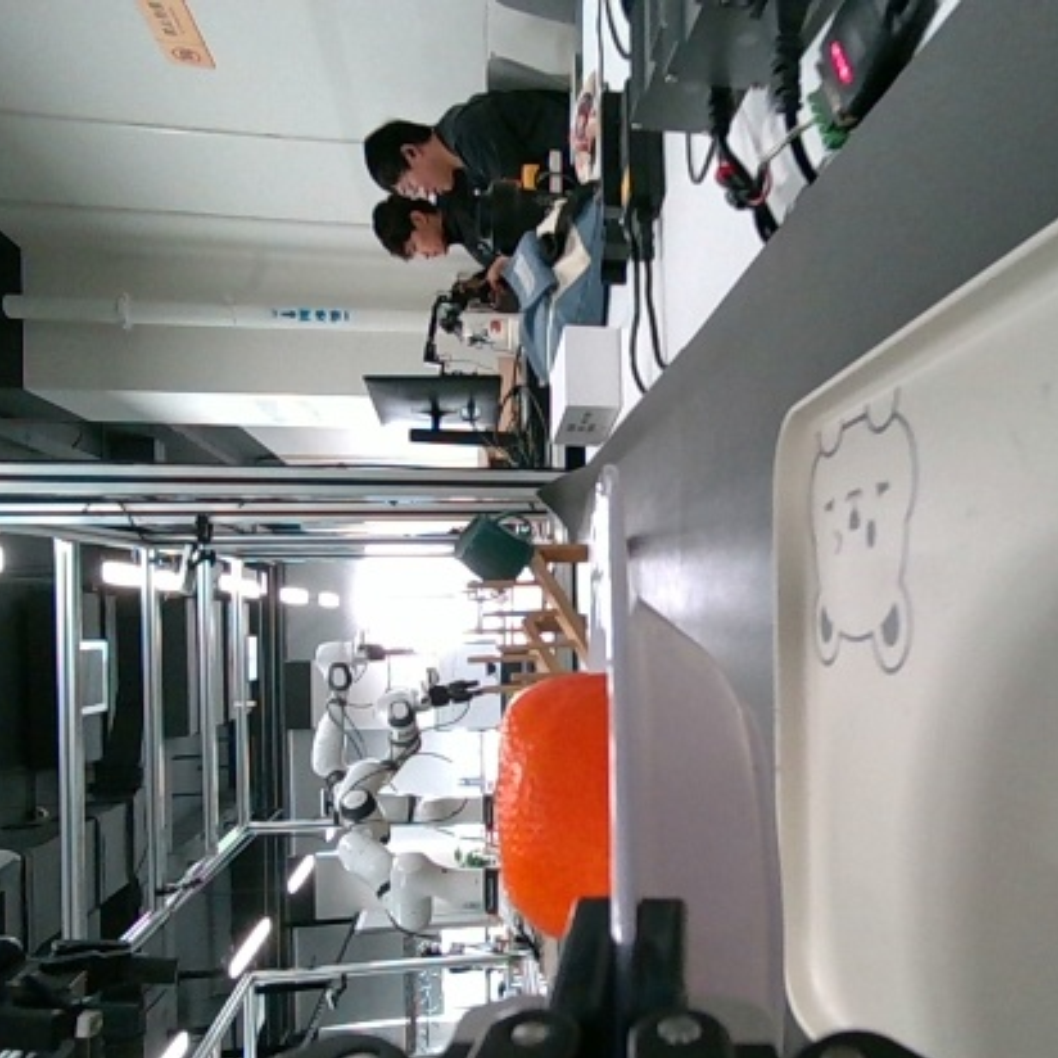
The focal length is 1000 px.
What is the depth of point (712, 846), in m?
0.173
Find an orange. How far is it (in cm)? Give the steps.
Position in the image: (555, 725)
Edge pixels: (550, 679), (555, 936)
Size in pixels = √((555 - 550)² + (936 - 679)²) = 257 px
Actual size ≈ 5.7 cm
Distance from the camera = focal length × actual size / size in pixels = 1000 × 5.7 / 257 = 22.2 cm
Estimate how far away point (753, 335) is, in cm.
54.6
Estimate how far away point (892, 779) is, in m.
0.351
